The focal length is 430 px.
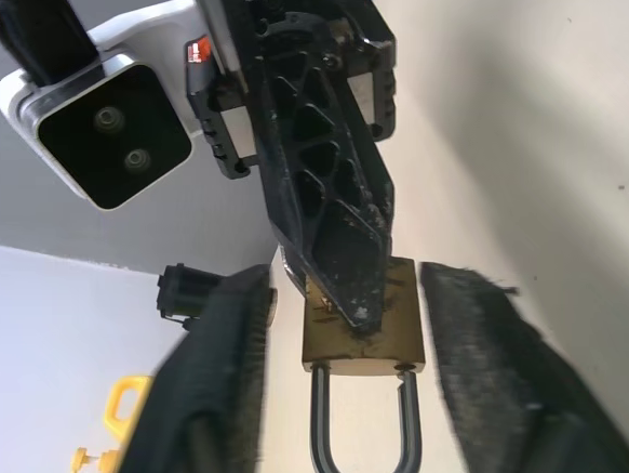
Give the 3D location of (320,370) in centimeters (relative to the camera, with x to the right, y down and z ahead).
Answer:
(0.1, 3.3, 10.4)

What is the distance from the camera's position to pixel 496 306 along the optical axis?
0.076 metres

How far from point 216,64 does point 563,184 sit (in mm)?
149

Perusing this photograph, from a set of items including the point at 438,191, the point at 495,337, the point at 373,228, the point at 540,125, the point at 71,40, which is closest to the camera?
the point at 495,337

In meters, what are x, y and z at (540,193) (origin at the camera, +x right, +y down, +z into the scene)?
(0.102, -0.020, 0.193)

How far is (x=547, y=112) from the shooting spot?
19.9 cm

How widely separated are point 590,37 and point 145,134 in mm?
187

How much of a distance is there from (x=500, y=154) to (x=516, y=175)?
0.020 metres

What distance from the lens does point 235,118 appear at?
134 mm

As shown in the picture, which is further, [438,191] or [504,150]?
[438,191]

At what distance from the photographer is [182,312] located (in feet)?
2.294

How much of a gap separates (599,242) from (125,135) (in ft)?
0.568

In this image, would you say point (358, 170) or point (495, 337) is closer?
point (495, 337)

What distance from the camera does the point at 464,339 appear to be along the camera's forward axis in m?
0.078

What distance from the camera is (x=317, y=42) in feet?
0.375

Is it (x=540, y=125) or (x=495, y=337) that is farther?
(x=540, y=125)

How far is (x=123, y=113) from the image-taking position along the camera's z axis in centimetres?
13.8

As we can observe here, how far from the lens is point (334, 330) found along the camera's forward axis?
0.340 ft

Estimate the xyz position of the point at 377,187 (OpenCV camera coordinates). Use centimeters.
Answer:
(1.5, -1.1, 10.1)

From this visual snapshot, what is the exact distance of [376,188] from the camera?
0.101 metres

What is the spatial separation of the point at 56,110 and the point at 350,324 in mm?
107

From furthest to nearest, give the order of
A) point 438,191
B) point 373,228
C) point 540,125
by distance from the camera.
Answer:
point 438,191
point 540,125
point 373,228

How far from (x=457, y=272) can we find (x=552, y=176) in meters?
0.126
